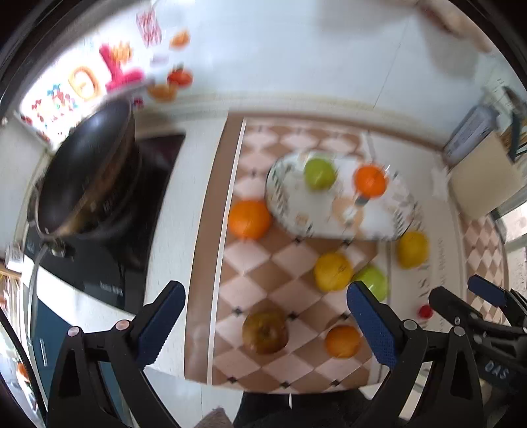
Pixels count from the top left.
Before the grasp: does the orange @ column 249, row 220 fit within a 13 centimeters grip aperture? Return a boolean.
true
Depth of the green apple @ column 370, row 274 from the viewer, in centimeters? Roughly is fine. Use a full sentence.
Measured from the camera, the green apple @ column 370, row 274 is 26 centimeters away.
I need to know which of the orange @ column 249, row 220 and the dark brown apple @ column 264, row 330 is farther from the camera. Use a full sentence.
Between the orange @ column 249, row 220 and the dark brown apple @ column 264, row 330, the one lying at greater depth is the orange.
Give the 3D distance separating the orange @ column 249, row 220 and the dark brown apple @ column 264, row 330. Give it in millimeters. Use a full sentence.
The distance from the orange @ column 249, row 220 to the dark brown apple @ column 264, row 330 is 150 millimeters.
